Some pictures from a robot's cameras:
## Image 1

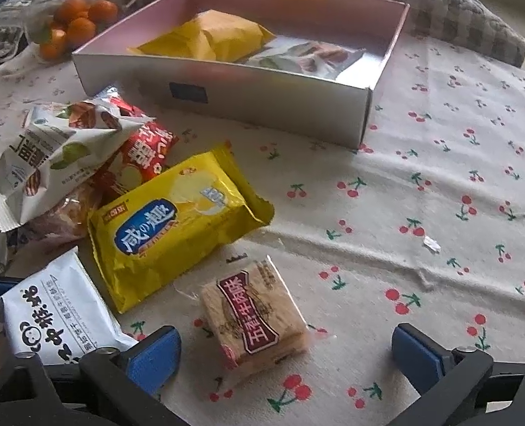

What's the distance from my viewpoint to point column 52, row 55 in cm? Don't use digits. thirty-eight centimetres
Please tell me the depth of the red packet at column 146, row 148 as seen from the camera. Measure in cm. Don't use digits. twenty centimetres
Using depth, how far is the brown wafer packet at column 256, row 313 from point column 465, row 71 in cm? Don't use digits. thirty-one centimetres
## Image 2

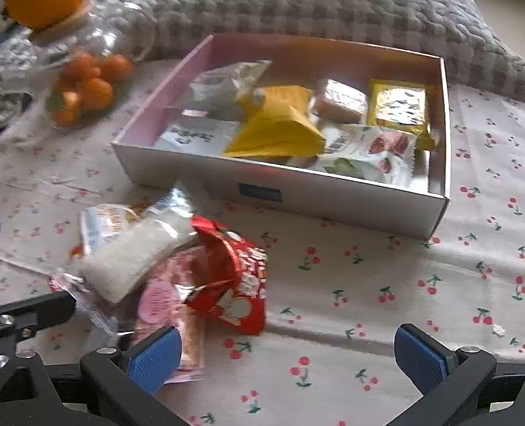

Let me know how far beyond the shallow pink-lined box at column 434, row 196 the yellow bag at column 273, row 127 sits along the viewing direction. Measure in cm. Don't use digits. five centimetres
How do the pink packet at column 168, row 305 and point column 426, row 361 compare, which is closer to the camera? point column 426, row 361
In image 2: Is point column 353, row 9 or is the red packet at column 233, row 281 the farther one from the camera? point column 353, row 9
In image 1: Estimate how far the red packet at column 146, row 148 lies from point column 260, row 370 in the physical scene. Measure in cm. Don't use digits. thirteen centimetres
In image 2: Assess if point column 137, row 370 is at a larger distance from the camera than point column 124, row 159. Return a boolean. false
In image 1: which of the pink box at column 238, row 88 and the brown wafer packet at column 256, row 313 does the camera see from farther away the pink box
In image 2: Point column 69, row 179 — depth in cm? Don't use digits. thirty-three centimetres
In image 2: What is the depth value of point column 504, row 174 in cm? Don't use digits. twenty-seven centimetres
